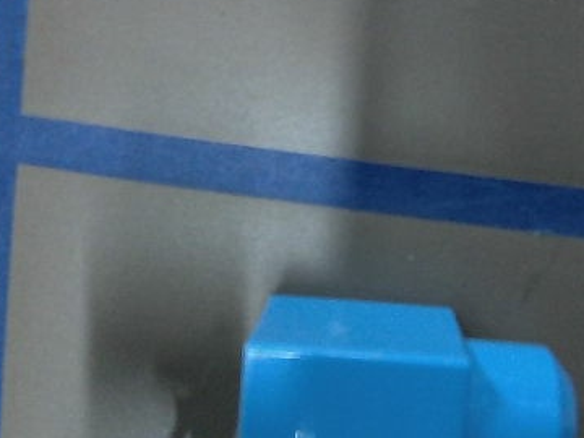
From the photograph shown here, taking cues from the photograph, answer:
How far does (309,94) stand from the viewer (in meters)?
0.149

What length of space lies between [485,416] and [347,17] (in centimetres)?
7.8

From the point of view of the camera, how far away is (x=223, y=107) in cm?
15.1

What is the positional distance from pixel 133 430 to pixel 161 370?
0.048 feet

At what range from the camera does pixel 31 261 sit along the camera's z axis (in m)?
0.161

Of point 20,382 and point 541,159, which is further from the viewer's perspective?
point 20,382

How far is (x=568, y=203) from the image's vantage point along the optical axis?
0.146m

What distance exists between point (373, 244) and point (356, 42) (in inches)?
1.59

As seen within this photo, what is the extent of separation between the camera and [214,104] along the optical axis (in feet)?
0.496

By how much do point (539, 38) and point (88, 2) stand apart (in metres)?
0.089

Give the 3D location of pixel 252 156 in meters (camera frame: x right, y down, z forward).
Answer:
(-0.008, -0.013, 0.152)

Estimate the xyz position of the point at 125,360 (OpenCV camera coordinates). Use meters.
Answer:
(-0.034, 0.029, 0.162)

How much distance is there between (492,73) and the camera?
5.65 inches

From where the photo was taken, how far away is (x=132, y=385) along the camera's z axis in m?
0.163

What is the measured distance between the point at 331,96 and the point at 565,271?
59 mm

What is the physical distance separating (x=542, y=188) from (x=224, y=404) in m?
0.079

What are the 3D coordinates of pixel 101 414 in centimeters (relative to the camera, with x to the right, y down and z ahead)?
(-4.0, 4.1, 16.5)

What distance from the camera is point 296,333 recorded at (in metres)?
0.131

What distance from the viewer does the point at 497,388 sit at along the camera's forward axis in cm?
12.8
